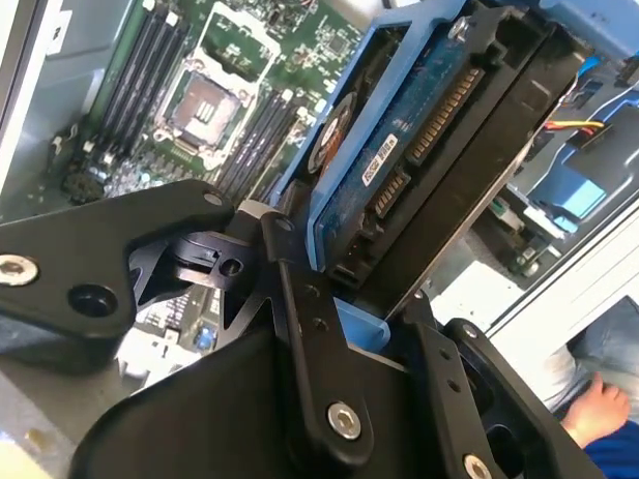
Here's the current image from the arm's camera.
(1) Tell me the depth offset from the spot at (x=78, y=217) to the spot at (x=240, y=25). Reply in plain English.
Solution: It's 287 mm farther away.
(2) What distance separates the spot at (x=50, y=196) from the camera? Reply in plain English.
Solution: It's roughly 393 mm from the lens.
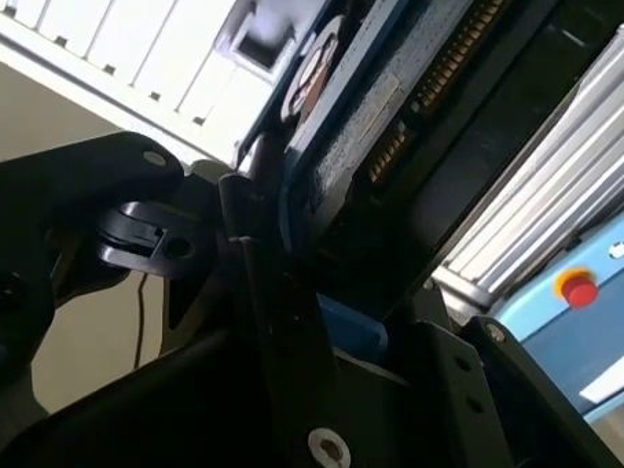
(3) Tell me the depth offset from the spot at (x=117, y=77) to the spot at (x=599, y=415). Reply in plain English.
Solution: It's 204 mm farther away.
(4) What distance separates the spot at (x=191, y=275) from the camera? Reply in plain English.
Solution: It's roughly 115 mm from the lens.
